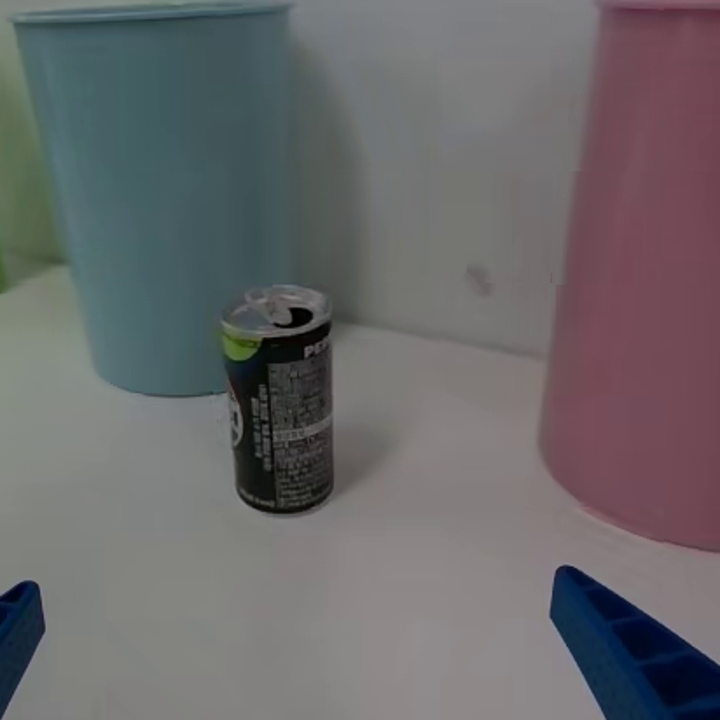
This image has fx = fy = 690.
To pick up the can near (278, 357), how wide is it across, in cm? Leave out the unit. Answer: 4.7
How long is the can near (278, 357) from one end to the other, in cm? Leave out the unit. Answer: 11.2
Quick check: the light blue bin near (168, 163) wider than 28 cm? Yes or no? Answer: No
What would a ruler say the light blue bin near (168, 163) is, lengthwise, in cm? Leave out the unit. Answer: 22.0
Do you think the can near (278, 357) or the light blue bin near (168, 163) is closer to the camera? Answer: can
